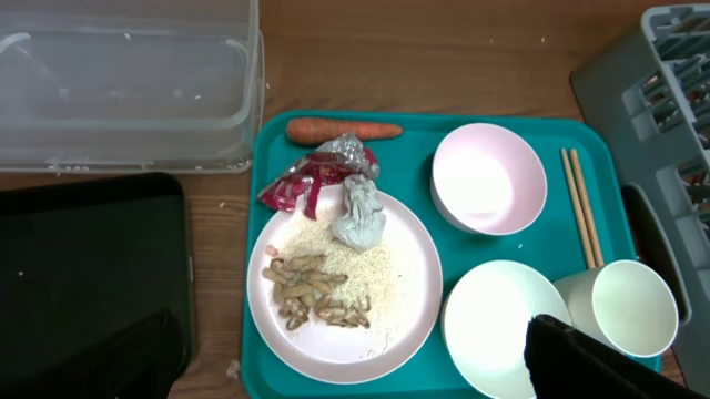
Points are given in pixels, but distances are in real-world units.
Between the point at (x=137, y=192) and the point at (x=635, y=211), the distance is fifty-four centimetres.
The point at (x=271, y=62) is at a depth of forty-three centimetres.
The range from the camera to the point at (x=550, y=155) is forty-three centimetres.
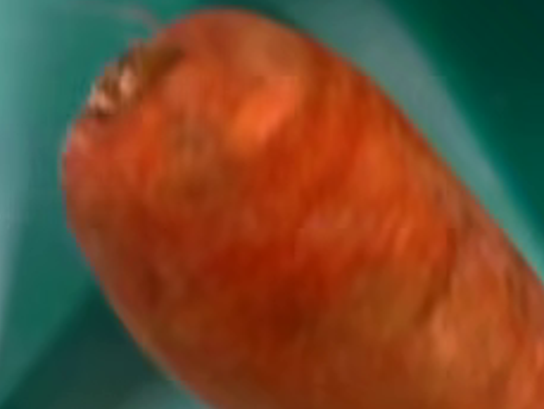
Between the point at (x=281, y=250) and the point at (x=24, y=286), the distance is three centimetres.
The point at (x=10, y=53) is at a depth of seven centimetres.
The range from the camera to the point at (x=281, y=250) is seven centimetres.
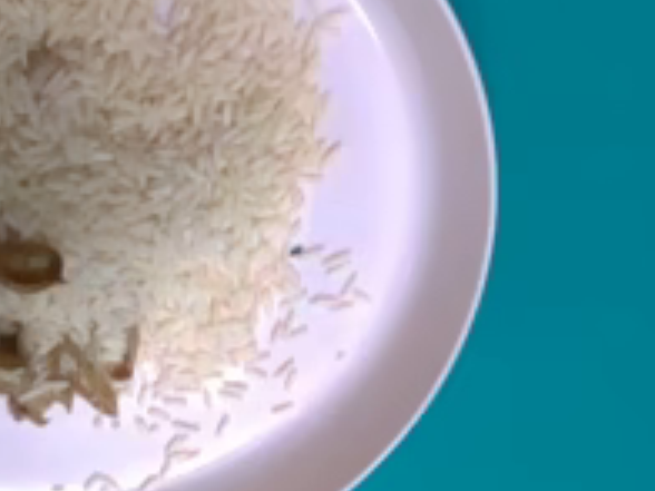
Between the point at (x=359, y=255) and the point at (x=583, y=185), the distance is six centimetres.
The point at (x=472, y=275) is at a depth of twenty-five centimetres.
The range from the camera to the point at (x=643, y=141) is twenty-seven centimetres.
